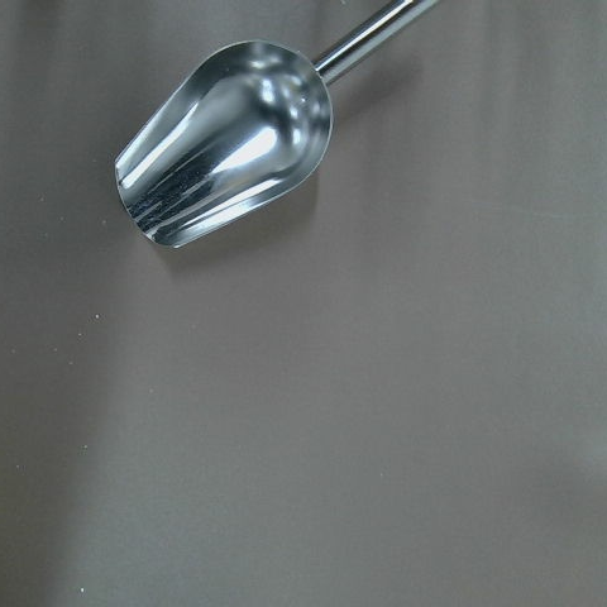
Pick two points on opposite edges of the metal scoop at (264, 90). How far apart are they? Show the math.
Physical span ≈ 9.0 cm
Endpoints: (223, 49), (326, 152)
Apparent span = √((326 − 223)² + (152 − 49)²) = 146 px
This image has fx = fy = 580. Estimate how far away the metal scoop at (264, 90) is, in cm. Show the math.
Depth = focal length × physical span ÷ apparent span = 580 × 9.0 ÷ 146 = 35.8 cm
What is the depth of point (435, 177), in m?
0.404
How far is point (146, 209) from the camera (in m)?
0.383
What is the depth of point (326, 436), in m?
0.395
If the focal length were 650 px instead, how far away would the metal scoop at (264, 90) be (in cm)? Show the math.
Depth = focal length × physical span ÷ apparent span = 650 × 9.0 ÷ 146 = 40.1 cm
